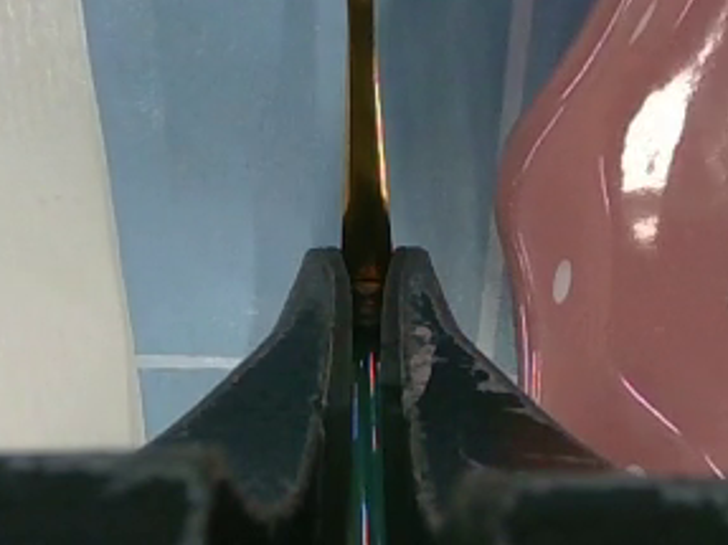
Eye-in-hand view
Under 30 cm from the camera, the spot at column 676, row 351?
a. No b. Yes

b.

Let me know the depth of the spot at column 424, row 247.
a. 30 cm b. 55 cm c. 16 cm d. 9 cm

c.

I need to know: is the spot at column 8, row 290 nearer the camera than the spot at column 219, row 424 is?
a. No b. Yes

a.

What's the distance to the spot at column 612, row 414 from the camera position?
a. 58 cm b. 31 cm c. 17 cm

c.

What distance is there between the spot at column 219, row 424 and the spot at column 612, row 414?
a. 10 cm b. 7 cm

a.

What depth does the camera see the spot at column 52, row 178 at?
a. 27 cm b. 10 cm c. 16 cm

c.

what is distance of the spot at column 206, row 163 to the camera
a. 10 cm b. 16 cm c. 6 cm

b.

